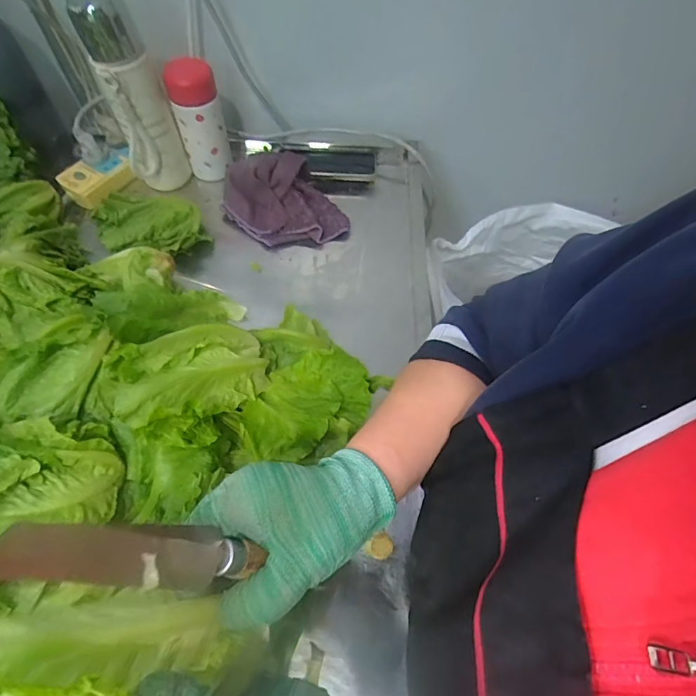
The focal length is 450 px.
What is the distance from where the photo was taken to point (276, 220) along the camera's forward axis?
0.678 meters

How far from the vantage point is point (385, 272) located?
645 millimetres

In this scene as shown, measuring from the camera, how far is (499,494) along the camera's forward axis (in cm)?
24.1

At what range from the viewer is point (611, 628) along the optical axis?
18.8cm

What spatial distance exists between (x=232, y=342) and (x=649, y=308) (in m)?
0.399

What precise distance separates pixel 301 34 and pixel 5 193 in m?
0.499

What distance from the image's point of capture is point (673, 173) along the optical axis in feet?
2.862

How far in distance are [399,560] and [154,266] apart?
44.4 cm

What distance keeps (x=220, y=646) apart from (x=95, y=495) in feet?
0.782

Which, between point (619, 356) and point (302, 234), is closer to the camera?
point (619, 356)

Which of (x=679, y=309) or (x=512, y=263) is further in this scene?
(x=512, y=263)

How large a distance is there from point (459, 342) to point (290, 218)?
0.433 meters

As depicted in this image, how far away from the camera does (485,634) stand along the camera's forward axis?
211mm

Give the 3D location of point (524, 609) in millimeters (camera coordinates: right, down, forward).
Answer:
(82, 121, 206)

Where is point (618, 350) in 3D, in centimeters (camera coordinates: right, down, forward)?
(12.6, 0.1, 20.8)

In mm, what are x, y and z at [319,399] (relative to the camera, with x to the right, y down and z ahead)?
(-30, 55, 476)

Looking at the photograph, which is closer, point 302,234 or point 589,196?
point 302,234

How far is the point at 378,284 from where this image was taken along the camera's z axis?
640mm

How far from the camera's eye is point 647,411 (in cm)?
19.7

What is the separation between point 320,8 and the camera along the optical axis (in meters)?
0.645

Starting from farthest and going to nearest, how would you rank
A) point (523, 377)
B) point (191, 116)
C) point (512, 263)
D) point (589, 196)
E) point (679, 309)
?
point (589, 196) → point (512, 263) → point (191, 116) → point (523, 377) → point (679, 309)

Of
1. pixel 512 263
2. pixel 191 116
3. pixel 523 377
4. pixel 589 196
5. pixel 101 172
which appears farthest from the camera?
pixel 589 196

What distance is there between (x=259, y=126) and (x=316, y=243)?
271mm
